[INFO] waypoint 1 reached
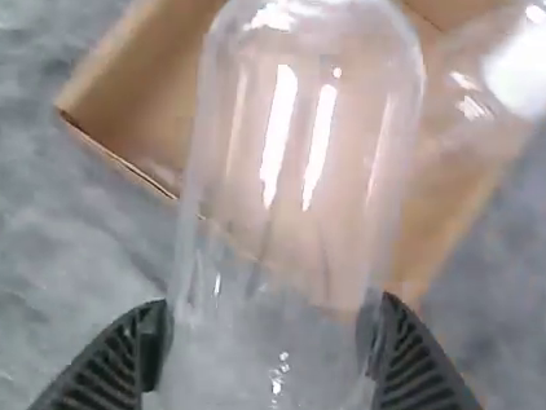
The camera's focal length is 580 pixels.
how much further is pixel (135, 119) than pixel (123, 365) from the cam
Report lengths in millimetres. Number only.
169
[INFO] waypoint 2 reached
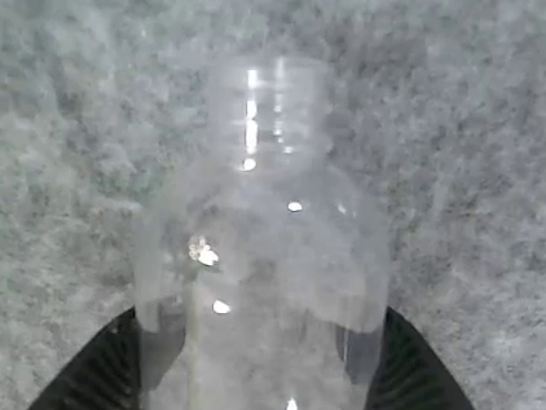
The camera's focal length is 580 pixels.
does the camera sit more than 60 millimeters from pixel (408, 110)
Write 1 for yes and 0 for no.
1
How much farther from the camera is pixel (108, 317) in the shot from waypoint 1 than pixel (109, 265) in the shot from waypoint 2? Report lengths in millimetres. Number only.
130
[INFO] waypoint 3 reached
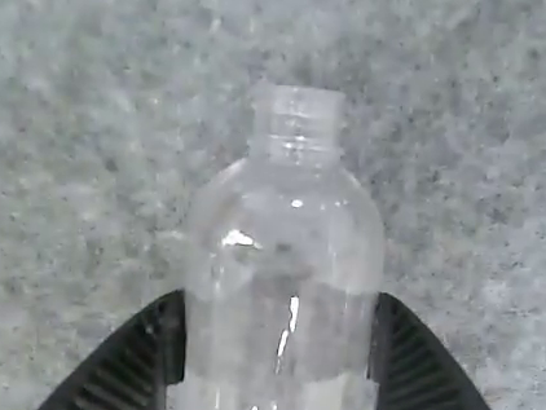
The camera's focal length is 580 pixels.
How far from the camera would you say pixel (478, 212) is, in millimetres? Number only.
148
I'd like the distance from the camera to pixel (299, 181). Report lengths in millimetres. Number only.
133
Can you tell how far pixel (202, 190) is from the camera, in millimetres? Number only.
140
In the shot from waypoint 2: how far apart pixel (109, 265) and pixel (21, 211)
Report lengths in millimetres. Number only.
20
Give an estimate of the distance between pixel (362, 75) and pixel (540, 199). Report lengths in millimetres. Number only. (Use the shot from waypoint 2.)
45
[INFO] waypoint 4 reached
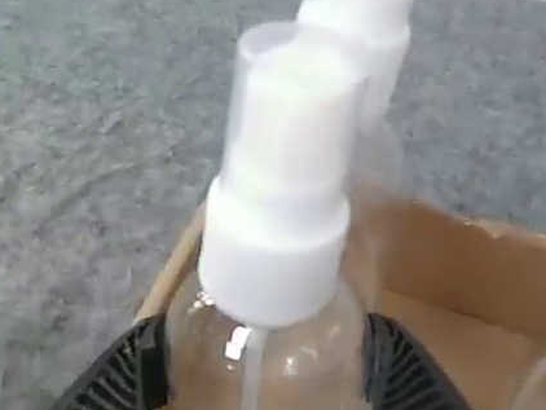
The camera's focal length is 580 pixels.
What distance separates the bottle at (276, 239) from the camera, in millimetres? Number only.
93
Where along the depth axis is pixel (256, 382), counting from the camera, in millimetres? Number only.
112
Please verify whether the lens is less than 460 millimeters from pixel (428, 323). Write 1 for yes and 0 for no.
1
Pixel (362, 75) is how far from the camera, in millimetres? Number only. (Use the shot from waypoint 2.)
110
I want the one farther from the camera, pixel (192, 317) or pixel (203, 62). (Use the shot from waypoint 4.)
pixel (203, 62)
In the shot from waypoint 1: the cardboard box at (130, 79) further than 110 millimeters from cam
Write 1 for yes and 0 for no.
1
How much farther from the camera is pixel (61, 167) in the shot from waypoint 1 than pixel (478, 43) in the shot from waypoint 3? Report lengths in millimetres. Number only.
124
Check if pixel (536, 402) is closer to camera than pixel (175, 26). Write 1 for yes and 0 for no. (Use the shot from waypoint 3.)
0
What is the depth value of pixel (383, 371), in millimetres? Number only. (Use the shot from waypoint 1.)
106
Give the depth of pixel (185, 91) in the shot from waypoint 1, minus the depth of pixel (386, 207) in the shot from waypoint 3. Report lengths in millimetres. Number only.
135
